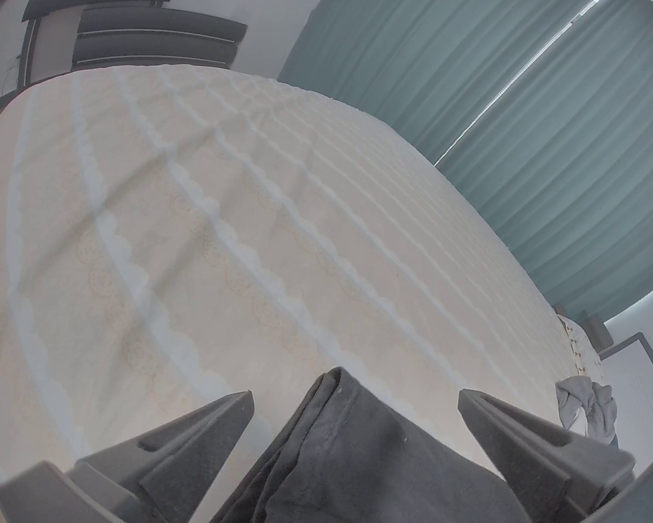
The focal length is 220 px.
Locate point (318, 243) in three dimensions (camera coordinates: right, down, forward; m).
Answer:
(-0.008, -0.017, 0.217)

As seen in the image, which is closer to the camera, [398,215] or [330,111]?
[398,215]

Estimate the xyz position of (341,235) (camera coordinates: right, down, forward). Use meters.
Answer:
(0.016, -0.028, 0.243)

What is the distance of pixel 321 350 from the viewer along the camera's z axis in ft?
0.489

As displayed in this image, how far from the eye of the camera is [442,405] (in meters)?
0.161

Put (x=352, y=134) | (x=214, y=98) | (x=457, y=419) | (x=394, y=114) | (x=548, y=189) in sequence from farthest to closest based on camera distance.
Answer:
1. (x=394, y=114)
2. (x=548, y=189)
3. (x=352, y=134)
4. (x=214, y=98)
5. (x=457, y=419)

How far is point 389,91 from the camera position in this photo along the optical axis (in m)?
1.325

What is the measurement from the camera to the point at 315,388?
0.129 m

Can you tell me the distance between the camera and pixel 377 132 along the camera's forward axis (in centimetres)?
78.5

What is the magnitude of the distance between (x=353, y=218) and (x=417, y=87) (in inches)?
60.82

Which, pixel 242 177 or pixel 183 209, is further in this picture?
pixel 242 177

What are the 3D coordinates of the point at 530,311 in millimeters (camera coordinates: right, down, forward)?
(639, 144, 519)

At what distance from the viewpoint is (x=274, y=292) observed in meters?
0.162

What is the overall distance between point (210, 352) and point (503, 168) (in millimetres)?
1639

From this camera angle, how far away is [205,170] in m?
0.200

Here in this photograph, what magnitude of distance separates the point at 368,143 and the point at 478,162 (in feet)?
3.524

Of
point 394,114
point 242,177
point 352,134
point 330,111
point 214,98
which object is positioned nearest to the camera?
point 242,177

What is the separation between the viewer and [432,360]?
7.53 inches

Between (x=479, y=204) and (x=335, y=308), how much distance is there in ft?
4.979

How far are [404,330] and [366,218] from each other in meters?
0.158

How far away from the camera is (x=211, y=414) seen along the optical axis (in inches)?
2.56

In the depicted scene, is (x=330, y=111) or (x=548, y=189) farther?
(x=548, y=189)

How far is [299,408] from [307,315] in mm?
66
